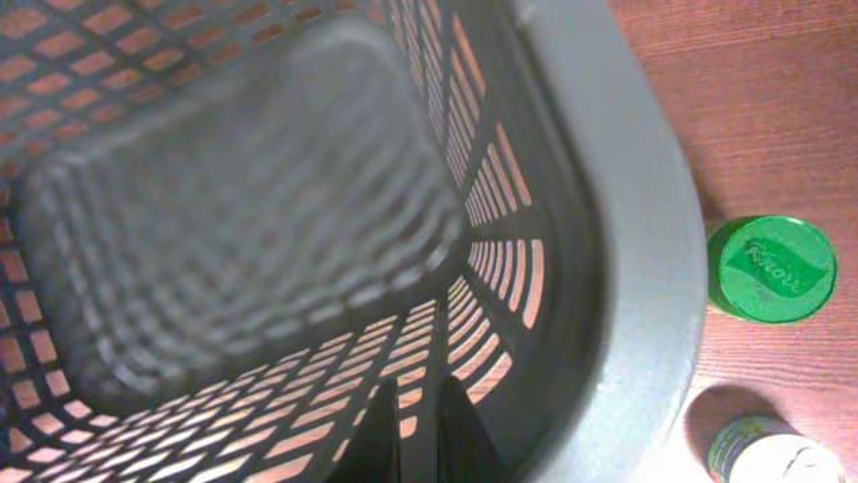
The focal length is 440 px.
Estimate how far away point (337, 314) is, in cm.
34.7
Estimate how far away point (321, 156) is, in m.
0.35
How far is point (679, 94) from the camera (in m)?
0.34
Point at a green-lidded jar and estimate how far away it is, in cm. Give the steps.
Pixel: (771, 270)
Edge pixels: (773, 215), (773, 324)
Size in pixels = 324 - 215 = 109 px
Physical size ≈ 6.5 cm
Distance from the camera = focal length × physical size / size in pixels = 440 × 6.5 / 109 = 26.2 cm
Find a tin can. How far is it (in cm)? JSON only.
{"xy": [764, 458], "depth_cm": 30.6}
